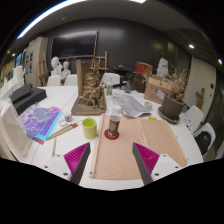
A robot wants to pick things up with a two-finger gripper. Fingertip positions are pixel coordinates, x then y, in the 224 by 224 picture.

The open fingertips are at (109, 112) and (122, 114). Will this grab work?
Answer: Yes

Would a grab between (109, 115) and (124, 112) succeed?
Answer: Yes

